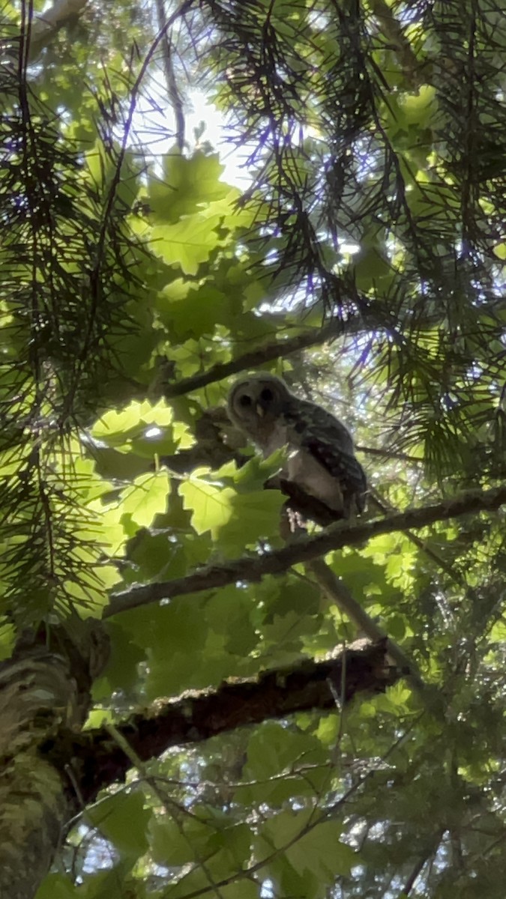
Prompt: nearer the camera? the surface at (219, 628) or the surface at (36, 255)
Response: The surface at (36, 255)

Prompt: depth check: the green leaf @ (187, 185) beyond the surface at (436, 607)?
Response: No

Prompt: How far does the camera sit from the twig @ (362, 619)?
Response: 2.64 metres

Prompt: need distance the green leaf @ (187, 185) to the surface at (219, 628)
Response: 0.85 metres

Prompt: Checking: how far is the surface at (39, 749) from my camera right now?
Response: 2.00 metres

